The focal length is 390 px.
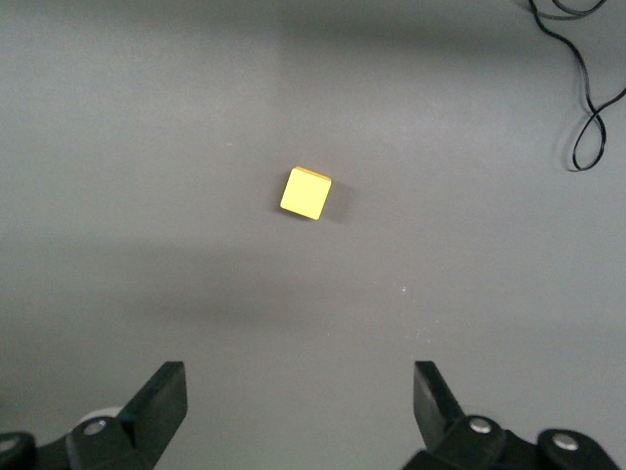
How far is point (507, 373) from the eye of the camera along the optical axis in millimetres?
566

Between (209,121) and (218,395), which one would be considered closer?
(209,121)

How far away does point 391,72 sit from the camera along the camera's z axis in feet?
1.601

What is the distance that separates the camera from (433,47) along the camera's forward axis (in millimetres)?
480

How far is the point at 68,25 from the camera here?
1.611ft

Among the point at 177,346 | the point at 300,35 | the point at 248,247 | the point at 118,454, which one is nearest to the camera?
the point at 118,454

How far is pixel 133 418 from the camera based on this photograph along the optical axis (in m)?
0.114

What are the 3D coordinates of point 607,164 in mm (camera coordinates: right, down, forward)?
(386, -93, 500)

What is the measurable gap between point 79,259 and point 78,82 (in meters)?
0.240

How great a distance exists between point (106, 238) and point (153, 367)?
8.05 inches

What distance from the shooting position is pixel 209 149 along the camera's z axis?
0.516 m

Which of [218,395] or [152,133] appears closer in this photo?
[152,133]

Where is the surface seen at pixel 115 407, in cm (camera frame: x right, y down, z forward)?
(-30.7, 26.8, 60.2)

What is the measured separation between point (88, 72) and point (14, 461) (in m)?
0.533

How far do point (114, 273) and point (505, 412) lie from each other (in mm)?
615

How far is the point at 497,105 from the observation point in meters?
0.491

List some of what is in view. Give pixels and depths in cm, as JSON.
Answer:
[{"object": "block", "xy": [304, 194], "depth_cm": 47.3}]

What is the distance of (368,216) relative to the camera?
52.6 centimetres
